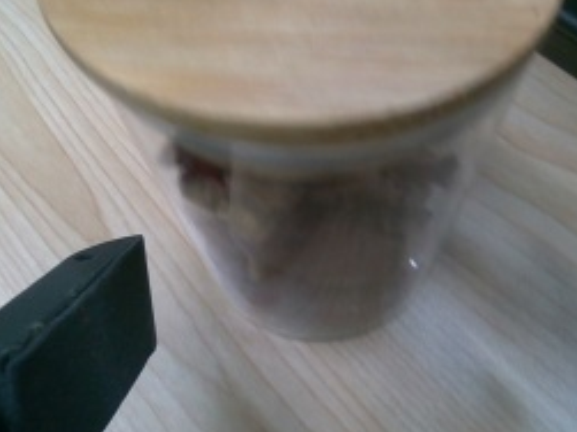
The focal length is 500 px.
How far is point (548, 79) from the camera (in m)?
0.165
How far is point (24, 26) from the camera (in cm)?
17.4
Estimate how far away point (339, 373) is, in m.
0.120
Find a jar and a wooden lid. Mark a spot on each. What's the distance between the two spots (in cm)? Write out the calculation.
Jar: pixel (306, 60), depth ≈ 5.2 cm
Wooden lid: pixel (279, 40), depth ≈ 5.3 cm
Gap in the image plane ≈ 0.4 cm
Depth gap = 5.3 − 5.2 = 0.1 cm
Straight-line distance = √(gap in the image plane² + depth gap²) = √(0.4² + 0.1²) = 0.4 cm
